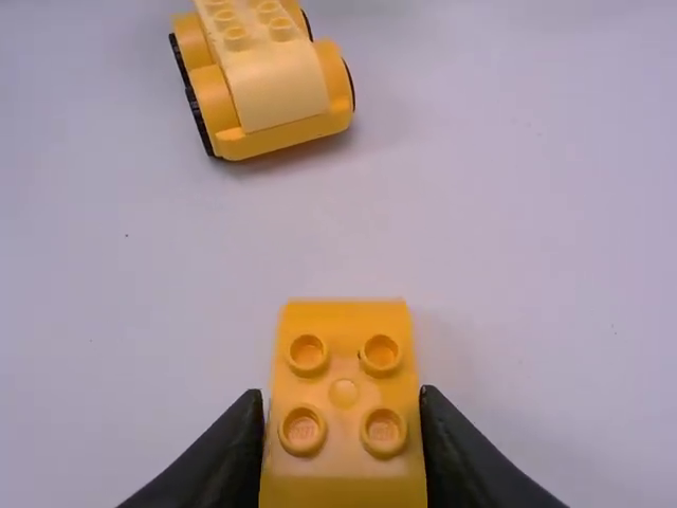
<question>Now find how far pixel <91, 421> is from pixel <578, 256>. Use m. A rough figure will do.</question>
<answer>approx. 0.15 meters</answer>
<question>How far is pixel <91, 421> from me, looking through this camera, in m? A rough figure will do.</question>
<answer>approx. 0.11 meters</answer>
<question>Is pixel <578, 256> more in the foreground than pixel <478, 380>?</question>
<answer>no</answer>
<question>Measure the straight-line distance from pixel <478, 380> to pixel <114, 53>. Use m. A rough figure will do.</question>
<answer>approx. 0.25 meters</answer>
<question>Which of these two is further from the camera: pixel <114, 53>, pixel <222, 279>?</question>
<answer>pixel <114, 53></answer>
<question>Which one is more in the foreground, pixel <453, 202> or pixel <170, 320>?</question>
<answer>pixel <170, 320></answer>
<question>Estimate the true distance between pixel <222, 279> and pixel <170, 320>. Use m. A rough figure will do.</question>
<answer>approx. 0.02 meters</answer>
